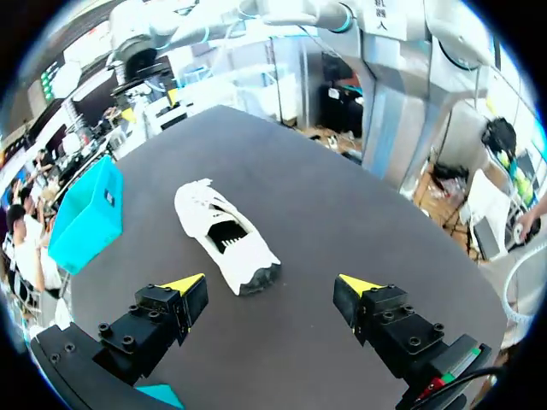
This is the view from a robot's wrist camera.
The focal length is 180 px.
Q1. How far from point 249,328 is point 340,314? Answer in centimetres. Format: JSON
A1. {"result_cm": 14.3}

Q2. Ranking point 332,97 and point 195,267 by distance from the camera, which comes out farther? Format: JSON
A2. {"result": "point 332,97"}

Q3. What's the depth of point 249,328 in this frame? Answer in centimetres. Format: JSON
A3. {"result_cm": 23.6}

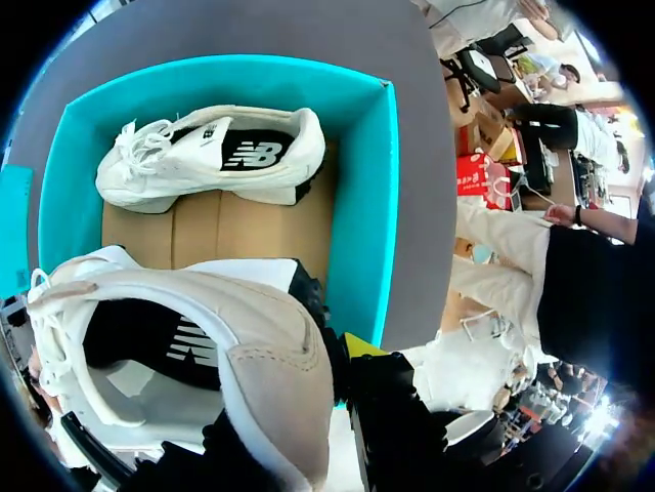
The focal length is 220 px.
Q4. How far from point 165,250 is point 482,357? Answer in centimetres. Format: JSON
A4. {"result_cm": 254.6}

Q5. Ranking point 272,238 and point 482,357 by distance from the camera, which comes out farther? Format: JSON
A5. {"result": "point 482,357"}

Q6. What's the depth of point 473,392 in this frame? Answer in centimetres. Format: JSON
A6. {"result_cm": 168.6}

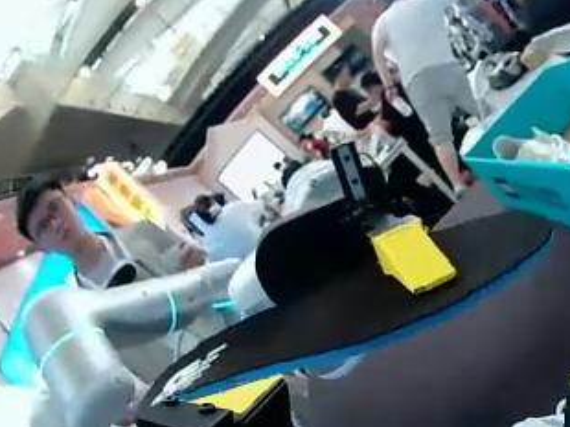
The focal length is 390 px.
Q7. How far from the insole at 366,297 is point 274,335? Answer in centimetres. Format: JSON
A7. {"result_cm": 5.1}

Q8. Ranking the insole at 366,297 and point 396,403 by distance from the camera, which comes out farther? Format: JSON
A8. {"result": "point 396,403"}

Q9. What's the depth of point 493,361 in this frame? Answer in centimetres. Format: JSON
A9. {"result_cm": 44.1}

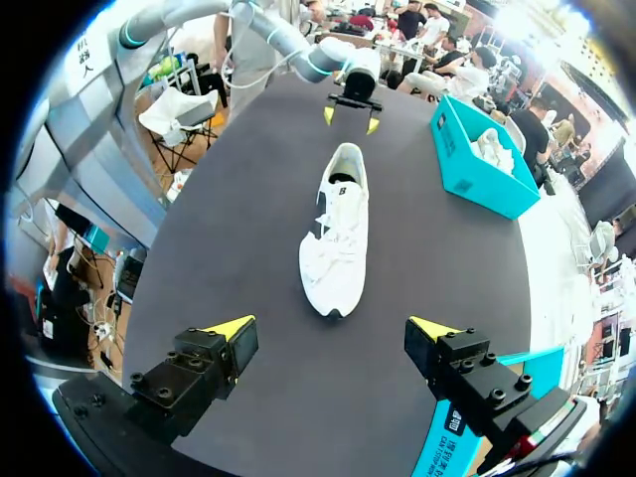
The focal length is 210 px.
Q10. How far from the shoe at 337,233 is point 446,212? Answer in centimetres. Format: JSON
A10. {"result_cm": 31.4}

Q11. Ranking the shoe at 337,233 and point 446,212 by distance from the camera, which comes out farther? Format: JSON
A11. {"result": "point 446,212"}

Q12. What's the depth of point 359,318 in this frame? Answer in centimetres. Format: JSON
A12. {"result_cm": 33.4}

